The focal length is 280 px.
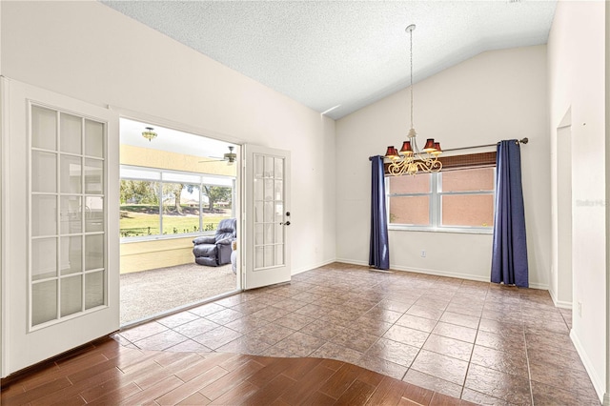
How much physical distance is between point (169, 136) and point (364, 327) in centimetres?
502

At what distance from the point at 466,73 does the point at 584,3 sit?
2.72 m

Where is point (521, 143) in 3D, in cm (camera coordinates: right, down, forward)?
(339, -93, 445)

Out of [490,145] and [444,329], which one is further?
[490,145]

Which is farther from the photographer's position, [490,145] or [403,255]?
[403,255]

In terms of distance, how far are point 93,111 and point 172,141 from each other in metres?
3.52

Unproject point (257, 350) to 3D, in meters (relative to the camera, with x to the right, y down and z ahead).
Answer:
(-0.42, 1.30, 2.51)

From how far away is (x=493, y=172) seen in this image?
4859 millimetres

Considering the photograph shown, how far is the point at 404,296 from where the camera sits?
3.98 metres

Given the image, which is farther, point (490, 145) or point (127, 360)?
point (490, 145)

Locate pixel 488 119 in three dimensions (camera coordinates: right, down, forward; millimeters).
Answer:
(3046, -1384, 4723)

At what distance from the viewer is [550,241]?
14.0 feet

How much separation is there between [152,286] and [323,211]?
135 inches

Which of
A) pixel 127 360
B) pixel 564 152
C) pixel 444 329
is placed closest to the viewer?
pixel 127 360

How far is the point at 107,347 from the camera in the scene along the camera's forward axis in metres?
2.56

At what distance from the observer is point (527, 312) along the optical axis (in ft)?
11.1

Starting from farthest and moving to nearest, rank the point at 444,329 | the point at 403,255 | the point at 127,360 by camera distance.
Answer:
1. the point at 403,255
2. the point at 444,329
3. the point at 127,360

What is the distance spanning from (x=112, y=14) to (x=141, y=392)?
11.1 ft

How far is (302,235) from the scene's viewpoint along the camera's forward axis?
5473 mm

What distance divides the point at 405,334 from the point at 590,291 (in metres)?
1.48

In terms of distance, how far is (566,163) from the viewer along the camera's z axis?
3512 mm

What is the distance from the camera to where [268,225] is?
4.53 metres

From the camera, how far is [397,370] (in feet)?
7.22
